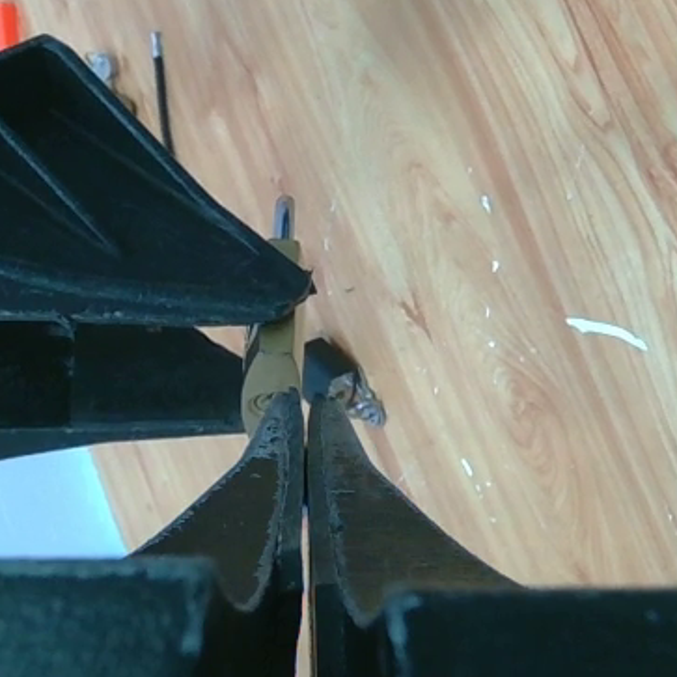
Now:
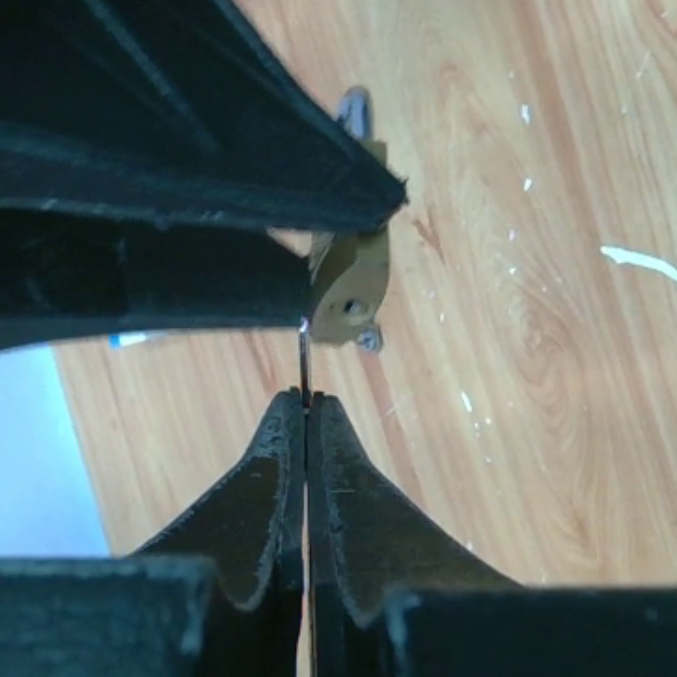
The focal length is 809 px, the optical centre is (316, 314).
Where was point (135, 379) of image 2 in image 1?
[166, 466]
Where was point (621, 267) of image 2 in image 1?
[586, 336]
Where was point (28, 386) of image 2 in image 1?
[66, 478]
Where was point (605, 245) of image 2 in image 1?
[569, 316]
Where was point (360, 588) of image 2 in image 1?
on the gripper
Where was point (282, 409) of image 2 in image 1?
on the gripper
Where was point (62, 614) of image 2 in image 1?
on the gripper
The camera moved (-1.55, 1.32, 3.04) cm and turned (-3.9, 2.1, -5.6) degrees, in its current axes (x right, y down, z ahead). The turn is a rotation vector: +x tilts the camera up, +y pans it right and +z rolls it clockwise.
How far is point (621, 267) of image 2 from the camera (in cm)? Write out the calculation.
In image 1: (586, 336)
Lens distortion: small
Without the rotation = (586, 336) rotated by (3.9, -2.1, 5.6) degrees = (553, 306)
Disparity in x = 553 - 621 = -68 px
Pixels from centre = 553 - 316 = 237 px
Depth = (focal length × move right - pixels from centre × move ahead) / disparity = (809 × (-1.55) - 237 × 3.04) / (-68) = (-1253.95 - 720.48) / (-68) = -1974.43 / (-68) = 29.0 cm
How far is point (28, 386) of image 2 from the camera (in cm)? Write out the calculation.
In image 1: (66, 478)
Lens distortion: small
Without the rotation = (66, 478) rotated by (3.9, -2.1, 5.6) degrees = (24, 397)
Disparity in y = 397 - 386 = 11 px
Pixels from centre = 397 - 314 = 83 px
Depth = (focal length × move down - pixels from centre × move ahead) / disparity = (809 × 1.32 - 83 × 3.04) / 11 = (1067.88 - 252.32) / 11 = 815.56 / 11 = 74.1 cm
